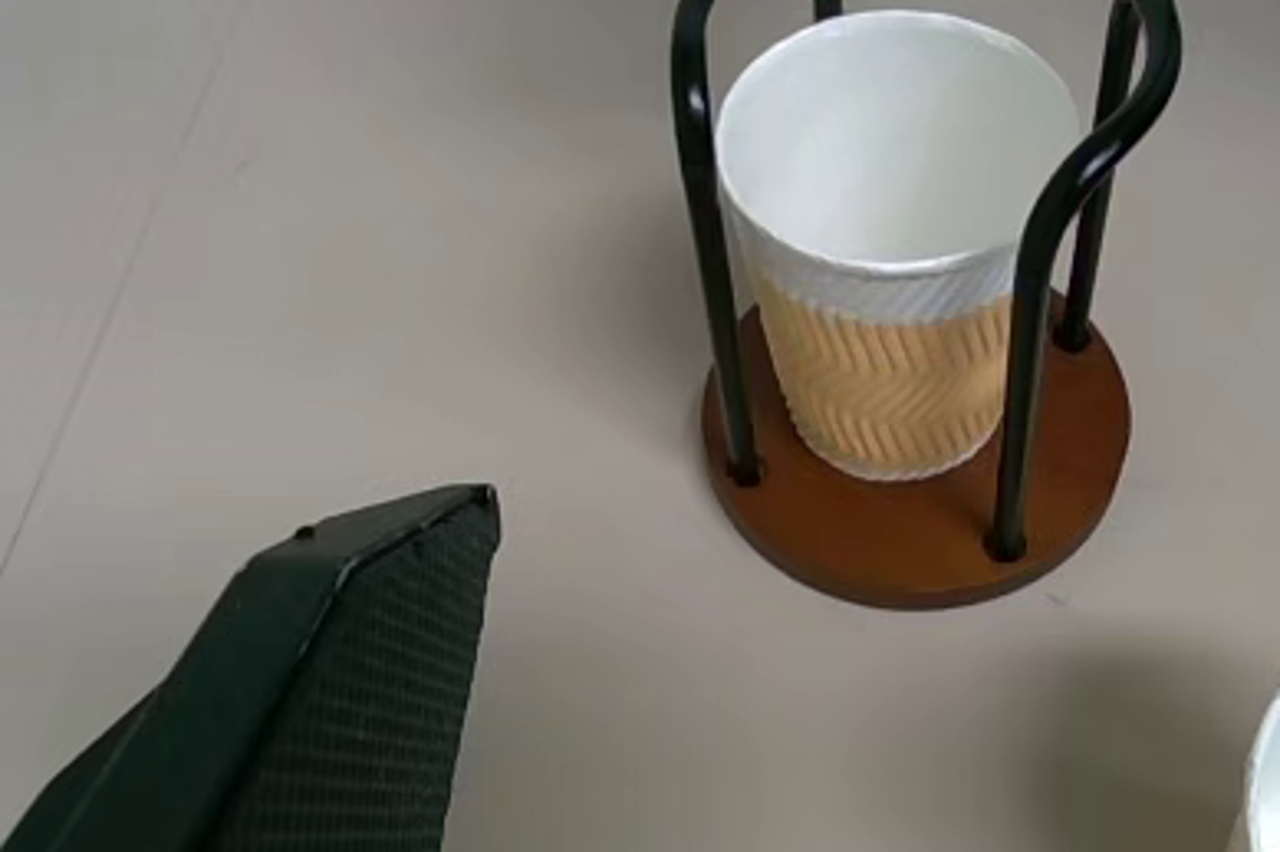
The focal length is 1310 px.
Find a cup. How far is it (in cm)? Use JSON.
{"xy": [893, 143], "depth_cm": 28.3}
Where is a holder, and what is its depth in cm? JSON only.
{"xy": [906, 547], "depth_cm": 31.3}
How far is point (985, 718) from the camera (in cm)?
29.8
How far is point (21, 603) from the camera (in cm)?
33.1
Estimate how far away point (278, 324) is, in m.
0.38
